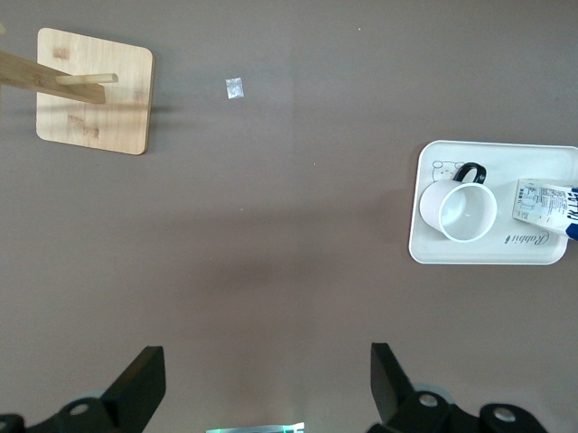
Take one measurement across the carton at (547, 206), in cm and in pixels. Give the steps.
Actual span ≈ 7.6 cm
Edges: (544, 228), (551, 181)
Apparent span = √((551 − 544)² + (228 − 181)²) = 48 px
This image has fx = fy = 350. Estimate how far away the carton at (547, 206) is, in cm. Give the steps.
Depth = focal length × actual span ÷ apparent span = 350 × 7.6 ÷ 48 = 55.4 cm
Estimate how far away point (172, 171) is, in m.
0.57
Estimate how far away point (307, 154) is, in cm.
58.0
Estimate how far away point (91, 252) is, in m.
0.58
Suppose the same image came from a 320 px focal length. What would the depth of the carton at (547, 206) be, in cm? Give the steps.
Depth = focal length × actual span ÷ apparent span = 320 × 7.6 ÷ 48 = 50.7 cm
